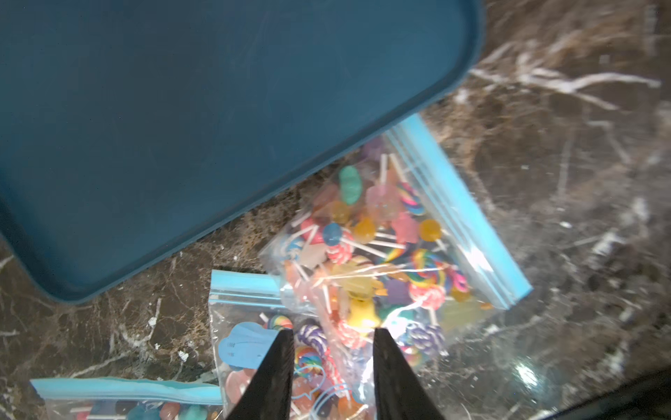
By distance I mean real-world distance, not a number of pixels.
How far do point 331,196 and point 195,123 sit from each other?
0.352 feet

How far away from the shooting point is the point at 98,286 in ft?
0.641

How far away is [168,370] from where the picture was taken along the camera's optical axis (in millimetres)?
214

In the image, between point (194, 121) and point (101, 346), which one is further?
point (101, 346)

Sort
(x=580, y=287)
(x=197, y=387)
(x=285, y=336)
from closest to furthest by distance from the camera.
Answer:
(x=285, y=336)
(x=580, y=287)
(x=197, y=387)

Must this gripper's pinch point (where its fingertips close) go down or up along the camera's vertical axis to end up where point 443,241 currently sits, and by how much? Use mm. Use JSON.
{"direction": "up", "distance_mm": 30}

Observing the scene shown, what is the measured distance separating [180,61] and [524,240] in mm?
269

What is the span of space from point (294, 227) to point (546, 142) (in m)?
0.181

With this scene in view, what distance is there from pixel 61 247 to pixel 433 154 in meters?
0.307

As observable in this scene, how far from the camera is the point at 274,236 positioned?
0.602ft

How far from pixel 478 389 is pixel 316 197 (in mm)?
197

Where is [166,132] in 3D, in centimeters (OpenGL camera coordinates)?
(-12.0, 5.2, -16.9)

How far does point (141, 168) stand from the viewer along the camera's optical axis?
0.577 ft

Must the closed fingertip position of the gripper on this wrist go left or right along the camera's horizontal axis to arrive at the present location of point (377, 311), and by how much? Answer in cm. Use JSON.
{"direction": "right", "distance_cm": 3.2}

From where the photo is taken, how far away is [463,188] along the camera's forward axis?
0.167 metres

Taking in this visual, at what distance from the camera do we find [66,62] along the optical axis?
16.7 centimetres

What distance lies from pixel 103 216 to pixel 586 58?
0.357m

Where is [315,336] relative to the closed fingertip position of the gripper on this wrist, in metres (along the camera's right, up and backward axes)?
(-0.014, -0.046, -0.096)

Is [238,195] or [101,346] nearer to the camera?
[238,195]

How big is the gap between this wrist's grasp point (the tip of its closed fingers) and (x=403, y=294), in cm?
8.2

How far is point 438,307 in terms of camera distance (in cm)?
16.6

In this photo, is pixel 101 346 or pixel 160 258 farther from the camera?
pixel 101 346

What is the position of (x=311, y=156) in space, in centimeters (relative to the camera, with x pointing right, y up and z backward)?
(-1.4, 3.5, -16.7)

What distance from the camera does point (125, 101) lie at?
6.60 inches

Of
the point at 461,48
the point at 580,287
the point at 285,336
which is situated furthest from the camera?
the point at 580,287

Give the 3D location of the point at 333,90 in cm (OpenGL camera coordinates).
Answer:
(0.1, 7.5, -15.7)

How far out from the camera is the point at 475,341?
0.185m
